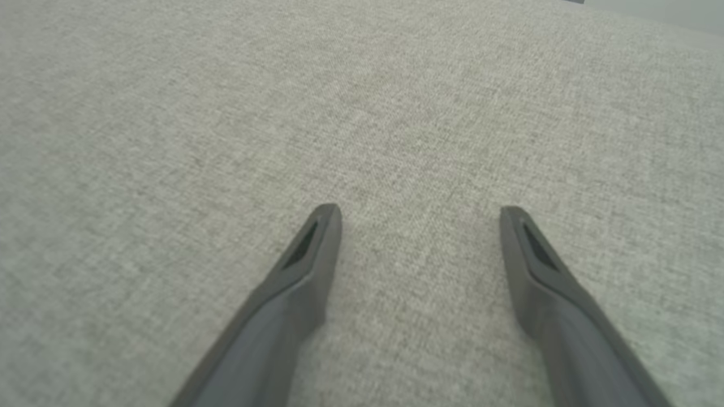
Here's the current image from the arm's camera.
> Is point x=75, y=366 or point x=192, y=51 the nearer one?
point x=75, y=366
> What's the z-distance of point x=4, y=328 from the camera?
around 9.9 centimeters
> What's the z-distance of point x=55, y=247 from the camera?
around 11.2 centimeters
